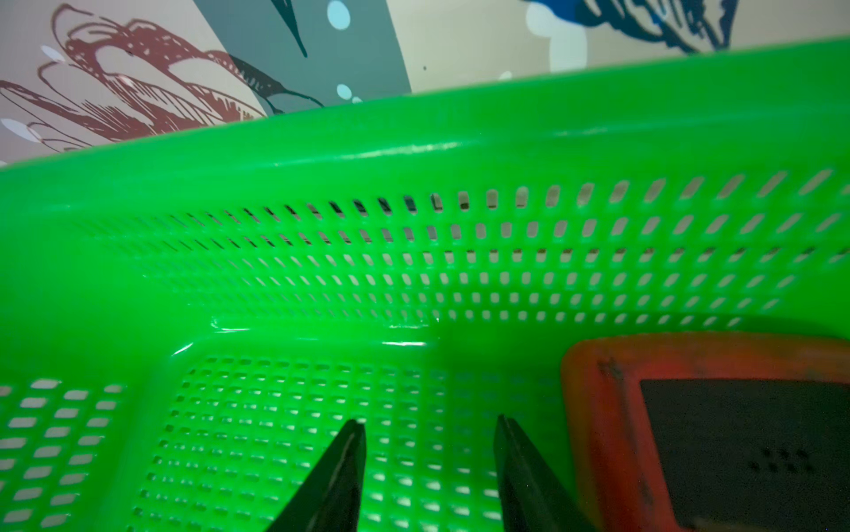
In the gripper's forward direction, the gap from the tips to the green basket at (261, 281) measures 4.7 centimetres.
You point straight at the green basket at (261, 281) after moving 7.1 centimetres to the left and 2.5 centimetres up.
